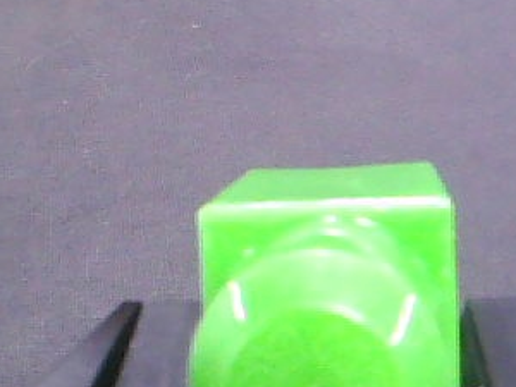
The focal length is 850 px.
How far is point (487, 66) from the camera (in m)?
0.726
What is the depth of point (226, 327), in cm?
9.0
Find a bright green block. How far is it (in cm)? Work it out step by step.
Position in the image: (327, 341)
Edge pixels: (189, 368), (458, 363)
Apparent size = sqrt((458 - 189)**2 + (368 - 363)**2) = 269 px
True size ~ 2.9 cm
Distance from the camera = focal length * true size / apparent size = 850 * 2.9 / 269 = 9.2 cm
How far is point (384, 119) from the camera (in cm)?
67.9
